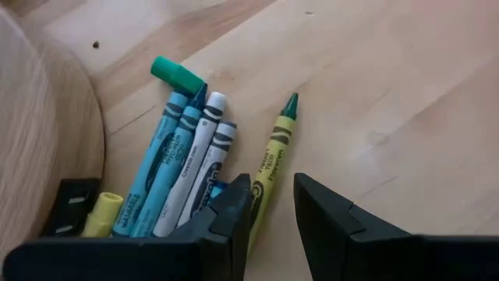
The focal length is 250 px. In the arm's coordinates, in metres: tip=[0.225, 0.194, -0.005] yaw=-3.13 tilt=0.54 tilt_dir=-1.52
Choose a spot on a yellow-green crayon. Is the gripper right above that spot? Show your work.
Yellow-green crayon: at (262, 187)
Spot straight below the gripper: (274, 186)
Offset right in the picture ≈ -0.005 m
Offset up in the picture ≈ 0.000 m
Picture right, in the arm's axes = (cos(yaw), sin(yaw)) = (cos(-3.13), sin(-3.13)) = (-1.000, -0.012)
Picture up, in the arm's axes = (-sin(yaw), cos(yaw)) = (0.012, -1.000)
Move = offset right · picture right + offset up · picture up = -0.005 · (-1.000, -0.012) + 0.000 · (0.012, -1.000) = (0.005, 0.000) m
Target = tip + move = (0.225, 0.194) + (0.005, 0.000) = (0.230, 0.194) m
Length of the move = √(0.005² + 0.000²) = 0.005 m
Lined up (within 0.02 m)? 0.005 < 0.02, so yes
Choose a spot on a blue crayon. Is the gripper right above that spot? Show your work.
Blue crayon: at (179, 144)
Spot straight below the gripper: (274, 186)
Offset right in the picture ≈ -0.041 m
Offset up in the picture ≈ 0.018 m
Picture right, in the arm's axes = (cos(yaw), sin(yaw)) = (cos(-3.13), sin(-3.13)) = (-1.000, -0.012)
Picture up, in the arm's axes = (-sin(yaw), cos(yaw)) = (0.012, -1.000)
Move = offset right · picture right + offset up · picture up = -0.041 · (-1.000, -0.012) + 0.018 · (0.012, -1.000) = (0.041, -0.018) m
Target = tip + move = (0.225, 0.194) + (0.041, -0.018) = (0.266, 0.176) m
Length of the move = √(0.041² + (-0.018)²) = 0.045 m
Lined up (within 0.02 m)? 0.045 ≥ 0.02, so no
